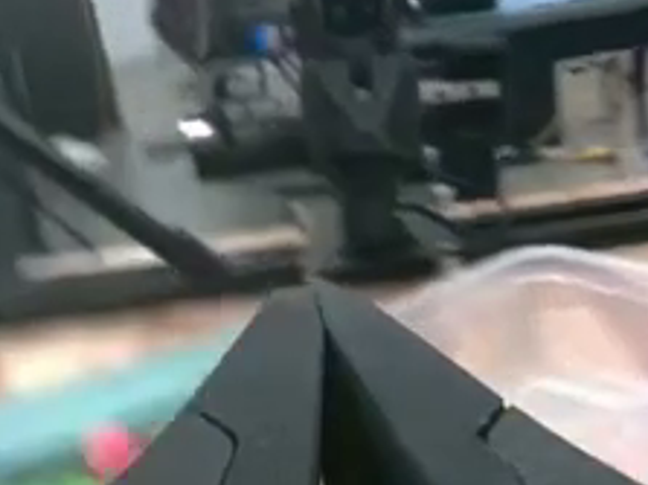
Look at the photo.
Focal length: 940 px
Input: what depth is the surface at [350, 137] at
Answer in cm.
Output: Approx. 57.4 centimeters
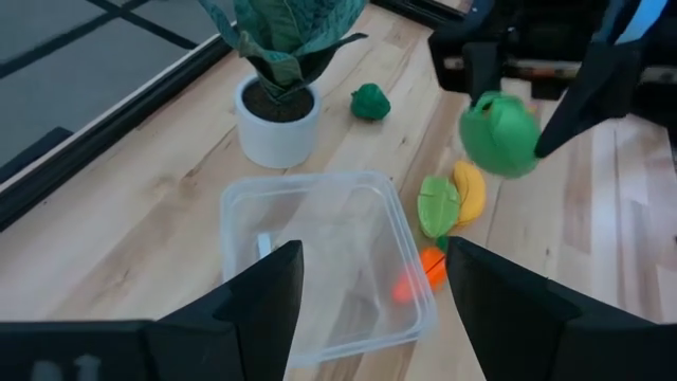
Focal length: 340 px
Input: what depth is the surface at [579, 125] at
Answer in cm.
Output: Approx. 22.7 centimeters
